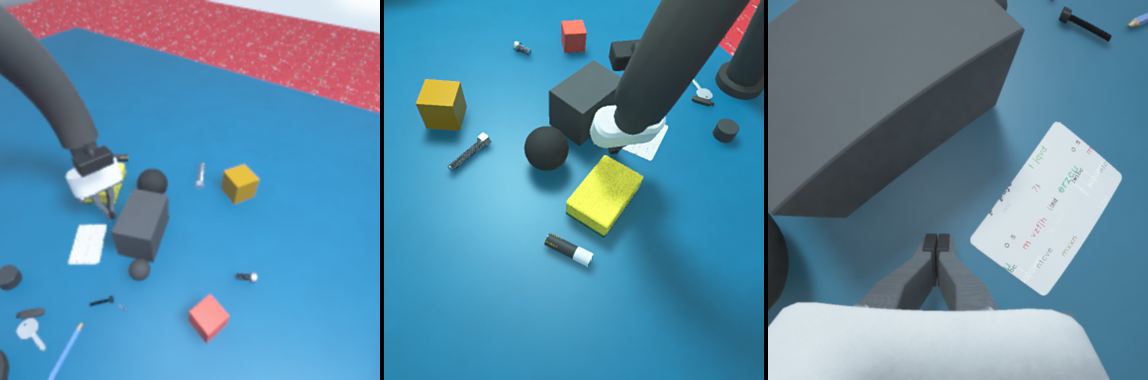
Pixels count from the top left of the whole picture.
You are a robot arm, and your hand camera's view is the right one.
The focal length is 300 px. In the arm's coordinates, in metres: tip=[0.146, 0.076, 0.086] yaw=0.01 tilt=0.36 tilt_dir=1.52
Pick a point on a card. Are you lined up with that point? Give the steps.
Card: at (1047, 210)
Spot straight below the gripper: (939, 250)
Gap right in the picture ≈ 0.059 m
Gap up in the picture ≈ 0.021 m
Picture right, in the arm's axes = (cos(yaw), sin(yaw)) = (cos(0.01), sin(0.01)) = (1.000, 0.010)
Picture up, in the arm's axes = (-sin(yaw), cos(yaw)) = (-0.010, 1.000)
Move = gap right × picture right + gap up × picture up = 0.059 × (1.000, 0.010) + 0.021 × (-0.010, 1.000) = (0.059, 0.022) m
New position = tip + move = (0.146, 0.076) + (0.059, 0.022) = (0.205, 0.098) m
Distance to move = √(0.059² + 0.022²) = 0.063 m
Lined up (within 0.02 m)? 0.063 ≥ 0.02, so no
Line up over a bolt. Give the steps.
Bolt: at (1082, 24)
Spot straight below the gripper: (939, 250)
Gap right in the picture ≈ 0.092 m
Gap up in the picture ≈ 0.143 m
Picture right, in the arm's axes = (cos(yaw), sin(yaw)) = (cos(0.01), sin(0.01)) = (1.000, 0.010)
Picture up, in the arm's axes = (-sin(yaw), cos(yaw)) = (-0.010, 1.000)
Move = gap right × picture right + gap up × picture up = 0.092 × (1.000, 0.010) + 0.143 × (-0.010, 1.000) = (0.091, 0.144) m
New position = tip + move = (0.146, 0.076) + (0.091, 0.144) = (0.237, 0.220) m
Distance to move = √(0.091² + 0.144²) = 0.170 m
Lined up before moving (within 0.02 m)? 0.170 ≥ 0.02, so no
